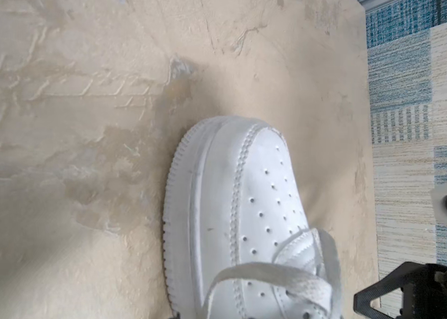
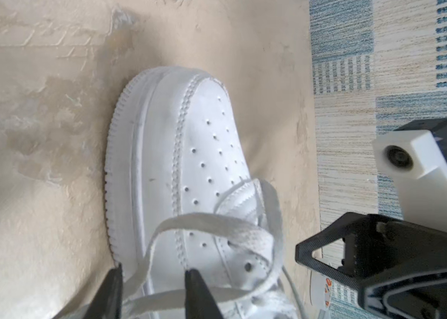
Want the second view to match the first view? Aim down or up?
Up.
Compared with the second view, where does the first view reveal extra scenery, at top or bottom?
Top.
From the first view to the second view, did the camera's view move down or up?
Down.
